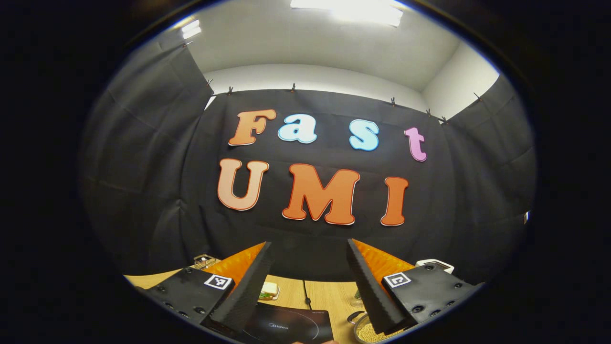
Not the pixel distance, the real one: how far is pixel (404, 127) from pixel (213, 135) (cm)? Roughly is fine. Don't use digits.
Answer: One hundred twenty-eight centimetres
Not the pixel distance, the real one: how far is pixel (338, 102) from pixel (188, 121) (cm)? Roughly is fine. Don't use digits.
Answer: One hundred ten centimetres
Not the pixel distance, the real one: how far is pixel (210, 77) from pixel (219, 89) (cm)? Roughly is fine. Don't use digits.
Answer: Seventy centimetres
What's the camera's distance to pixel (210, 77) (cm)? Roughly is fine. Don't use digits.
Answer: One hundred eighty-five centimetres
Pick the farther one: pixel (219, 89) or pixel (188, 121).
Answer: Pixel (219, 89)
